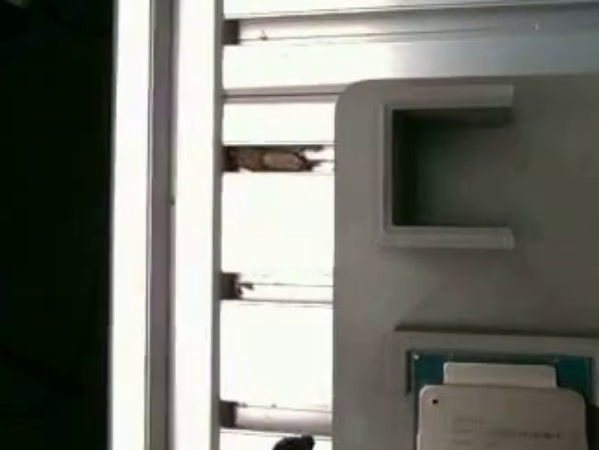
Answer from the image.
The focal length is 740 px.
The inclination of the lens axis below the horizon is 79 degrees.
